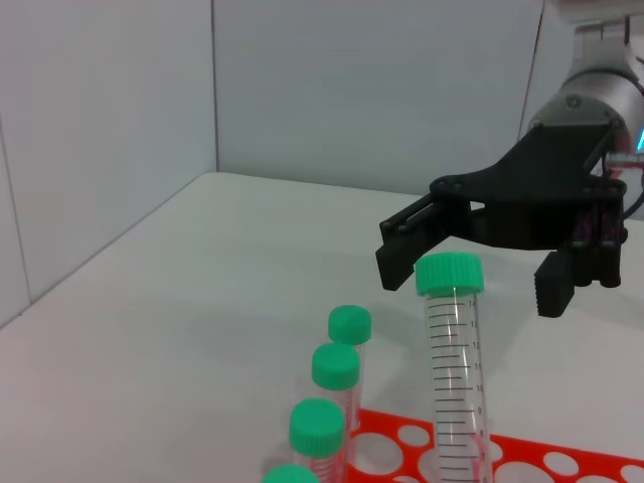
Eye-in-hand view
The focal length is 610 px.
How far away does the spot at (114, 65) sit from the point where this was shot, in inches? 22.2 in.
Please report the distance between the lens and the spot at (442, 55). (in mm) 717 mm.
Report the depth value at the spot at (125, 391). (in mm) 413 mm.
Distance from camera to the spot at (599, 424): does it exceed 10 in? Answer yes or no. Yes.
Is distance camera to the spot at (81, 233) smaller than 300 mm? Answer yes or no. No.
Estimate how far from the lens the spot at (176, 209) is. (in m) 0.693 m.
